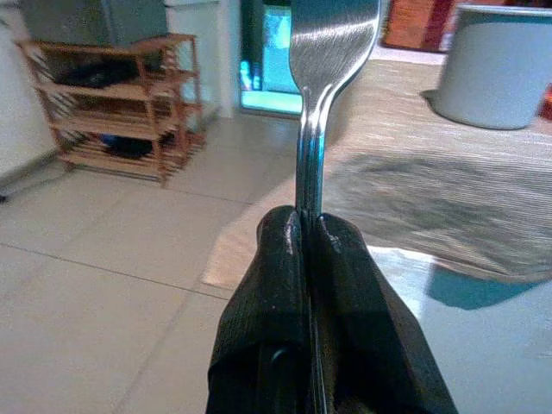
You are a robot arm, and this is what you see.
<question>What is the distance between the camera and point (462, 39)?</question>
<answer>Looks like 26.8 centimeters.</answer>
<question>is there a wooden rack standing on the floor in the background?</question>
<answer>Yes, there's a wooden rack with slatted shelves on the floor.</answer>
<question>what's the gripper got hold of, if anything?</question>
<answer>a metal fork</answer>
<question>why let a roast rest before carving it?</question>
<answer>Resting helps the meat hold on to its juices when it's cut.</answer>
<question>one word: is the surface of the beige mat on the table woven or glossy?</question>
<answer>woven</answer>
